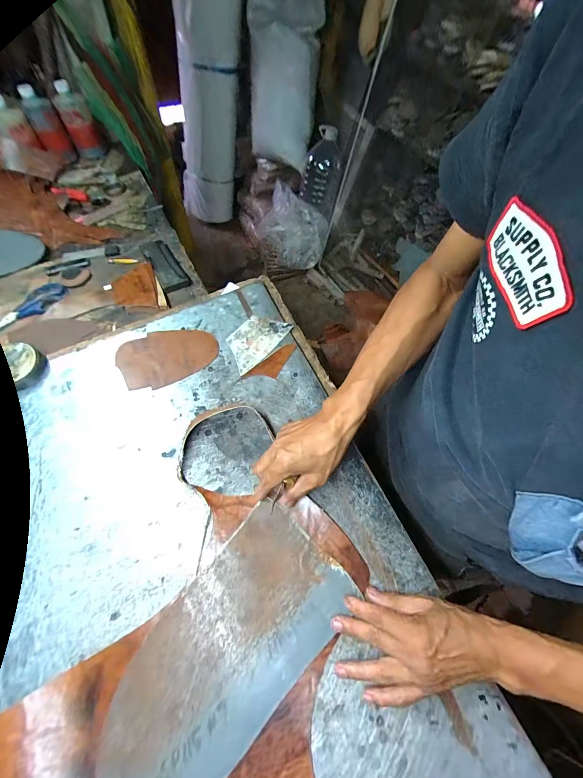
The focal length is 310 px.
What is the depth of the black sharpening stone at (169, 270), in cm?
63.5
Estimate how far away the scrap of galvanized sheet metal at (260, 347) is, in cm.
52.6
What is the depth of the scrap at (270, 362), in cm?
50.8
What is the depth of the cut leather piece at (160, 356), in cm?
51.7
